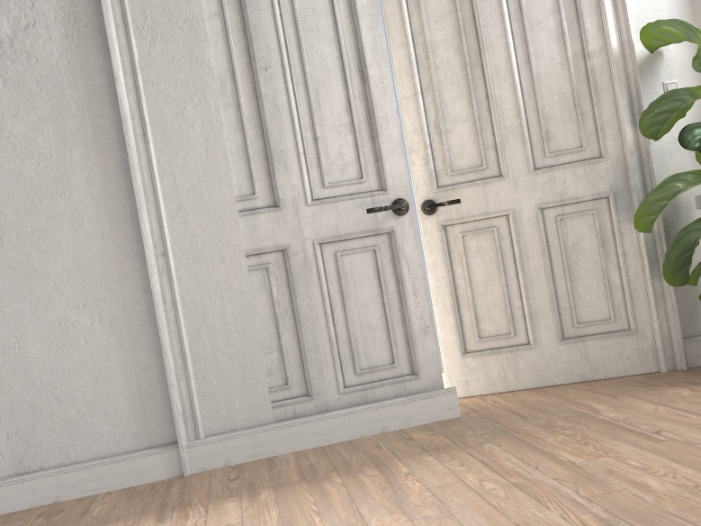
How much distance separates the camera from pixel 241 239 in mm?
3510

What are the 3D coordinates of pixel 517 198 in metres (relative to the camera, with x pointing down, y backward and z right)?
(-0.32, -3.94, 0.83)

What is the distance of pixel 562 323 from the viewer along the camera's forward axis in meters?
3.92

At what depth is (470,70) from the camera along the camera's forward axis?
3.98m

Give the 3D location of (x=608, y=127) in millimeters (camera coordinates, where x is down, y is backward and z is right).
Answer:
(-655, -3818, 1249)

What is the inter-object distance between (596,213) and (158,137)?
2080 mm

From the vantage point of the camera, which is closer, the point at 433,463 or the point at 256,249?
the point at 433,463

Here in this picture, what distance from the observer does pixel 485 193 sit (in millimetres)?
3975

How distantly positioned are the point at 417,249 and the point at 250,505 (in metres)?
1.42

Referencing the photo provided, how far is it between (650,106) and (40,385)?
295cm

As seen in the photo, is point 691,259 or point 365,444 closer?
point 365,444

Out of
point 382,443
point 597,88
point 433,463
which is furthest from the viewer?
point 597,88

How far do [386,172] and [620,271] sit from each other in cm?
126

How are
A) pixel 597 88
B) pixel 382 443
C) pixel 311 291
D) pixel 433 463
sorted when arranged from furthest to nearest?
pixel 597 88
pixel 311 291
pixel 382 443
pixel 433 463

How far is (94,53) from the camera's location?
3.44 metres

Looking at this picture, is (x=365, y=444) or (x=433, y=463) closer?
(x=433, y=463)

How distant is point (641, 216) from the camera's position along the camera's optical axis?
357 centimetres

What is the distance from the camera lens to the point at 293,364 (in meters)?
3.57

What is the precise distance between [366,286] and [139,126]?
1.21 metres

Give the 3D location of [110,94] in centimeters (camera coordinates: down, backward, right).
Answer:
(-72, -345, -102)

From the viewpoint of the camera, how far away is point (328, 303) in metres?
3.59

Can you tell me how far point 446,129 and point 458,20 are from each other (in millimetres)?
544

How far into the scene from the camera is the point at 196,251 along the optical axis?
3.48 meters
